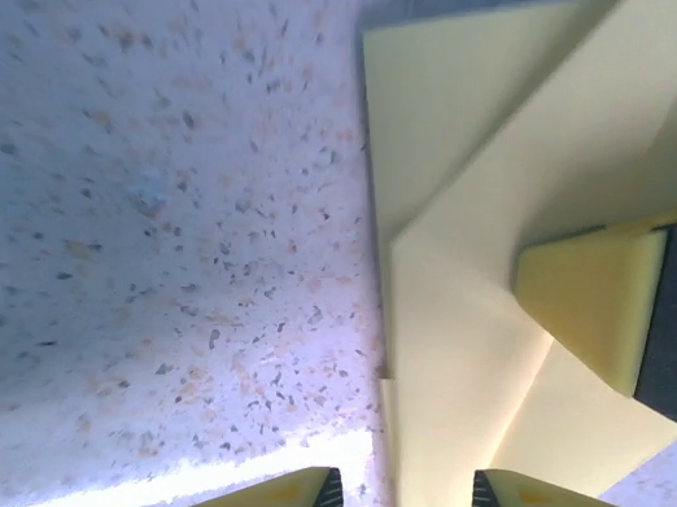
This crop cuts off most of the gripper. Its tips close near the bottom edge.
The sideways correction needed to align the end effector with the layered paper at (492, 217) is two centimetres right.
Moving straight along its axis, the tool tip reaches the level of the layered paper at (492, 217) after six centimetres.
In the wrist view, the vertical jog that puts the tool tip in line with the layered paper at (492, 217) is three centimetres up.
